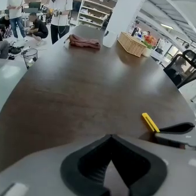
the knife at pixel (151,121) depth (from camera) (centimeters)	20
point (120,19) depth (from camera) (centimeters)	76
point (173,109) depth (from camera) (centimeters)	28
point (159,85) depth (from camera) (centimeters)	38
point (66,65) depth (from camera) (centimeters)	26
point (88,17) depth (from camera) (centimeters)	390
